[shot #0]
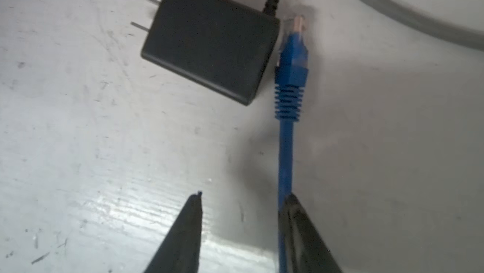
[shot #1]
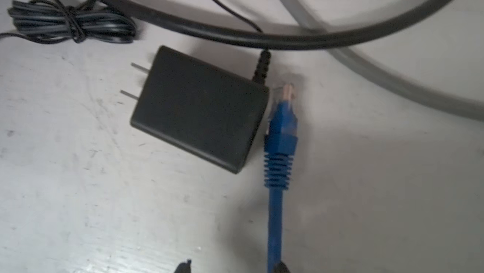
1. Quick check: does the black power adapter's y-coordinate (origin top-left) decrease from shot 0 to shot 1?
no
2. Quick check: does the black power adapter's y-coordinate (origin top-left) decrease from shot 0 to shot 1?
no
